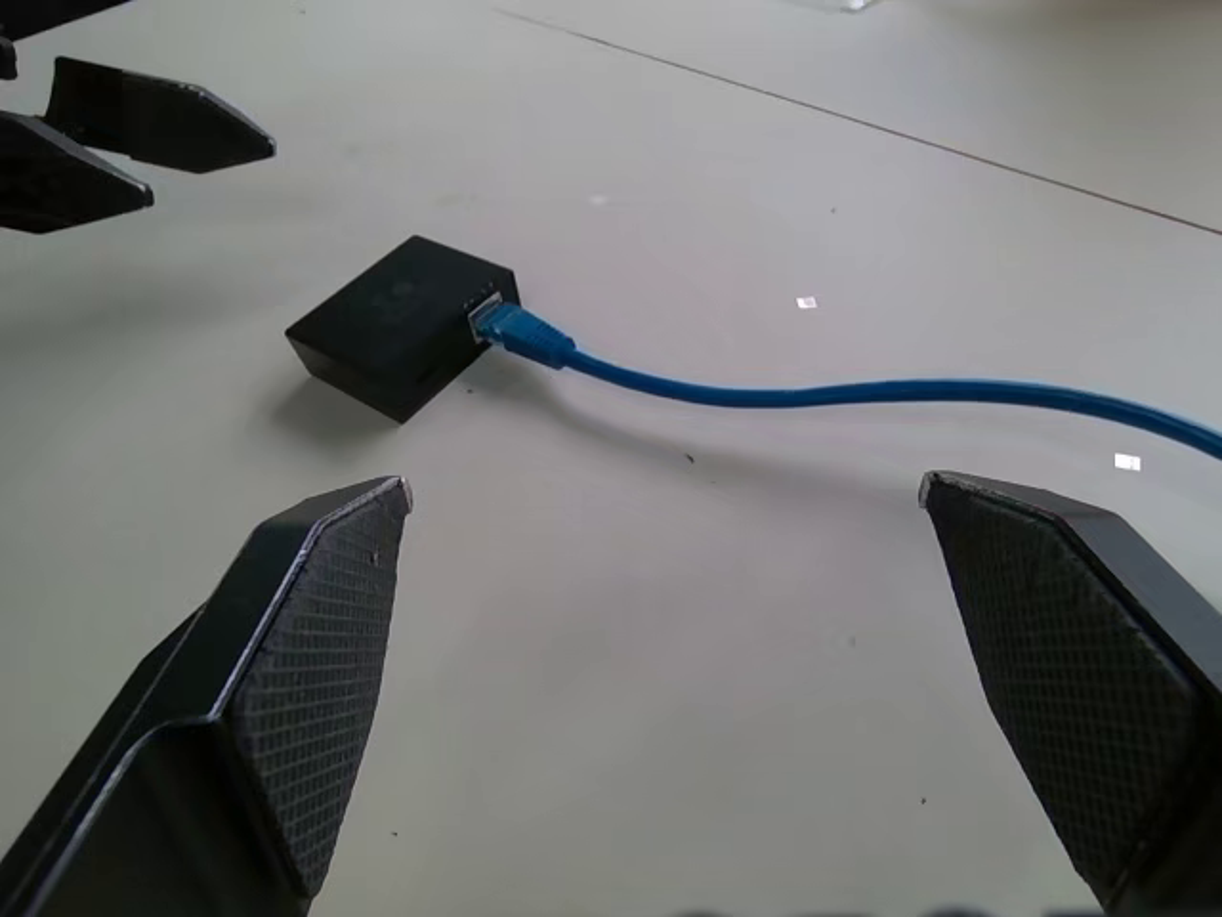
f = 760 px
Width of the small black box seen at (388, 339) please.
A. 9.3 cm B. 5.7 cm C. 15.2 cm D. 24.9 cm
B.
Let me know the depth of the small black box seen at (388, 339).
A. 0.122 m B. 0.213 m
B.
